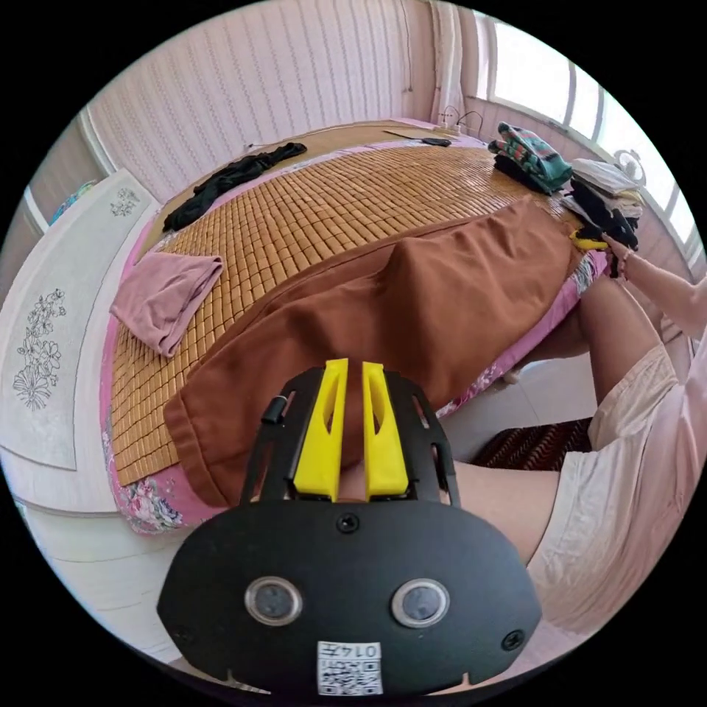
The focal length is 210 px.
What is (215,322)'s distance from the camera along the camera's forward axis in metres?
0.323

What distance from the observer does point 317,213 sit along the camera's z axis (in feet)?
1.356

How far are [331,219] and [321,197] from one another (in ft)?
0.471

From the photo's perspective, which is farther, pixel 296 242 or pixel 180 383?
pixel 296 242

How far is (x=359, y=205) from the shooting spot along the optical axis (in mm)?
413

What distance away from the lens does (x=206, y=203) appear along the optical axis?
55.1 cm

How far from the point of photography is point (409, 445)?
0.074 meters

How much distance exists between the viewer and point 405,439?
0.076m

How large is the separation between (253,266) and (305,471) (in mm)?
424

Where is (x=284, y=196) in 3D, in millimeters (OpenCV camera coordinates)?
(-211, -488, 477)

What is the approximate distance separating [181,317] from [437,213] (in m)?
0.599

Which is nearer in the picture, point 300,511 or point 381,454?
point 300,511

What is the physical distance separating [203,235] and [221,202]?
0.820 feet

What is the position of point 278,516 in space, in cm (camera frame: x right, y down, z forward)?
(-2.2, 4.3, 4.6)

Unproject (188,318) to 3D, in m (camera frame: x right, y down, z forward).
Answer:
(-0.338, -0.086, 0.331)

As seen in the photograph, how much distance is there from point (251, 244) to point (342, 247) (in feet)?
0.751

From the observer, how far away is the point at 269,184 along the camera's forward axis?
543 mm

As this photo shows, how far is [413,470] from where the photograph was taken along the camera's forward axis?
6.5 centimetres

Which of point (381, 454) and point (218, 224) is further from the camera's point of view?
point (218, 224)

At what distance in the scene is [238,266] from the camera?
0.373 metres

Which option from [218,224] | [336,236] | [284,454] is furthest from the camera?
[218,224]

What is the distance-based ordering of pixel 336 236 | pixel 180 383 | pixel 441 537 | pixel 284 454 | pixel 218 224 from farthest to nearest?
1. pixel 218 224
2. pixel 336 236
3. pixel 180 383
4. pixel 284 454
5. pixel 441 537

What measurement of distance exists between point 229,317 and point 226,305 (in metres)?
0.034
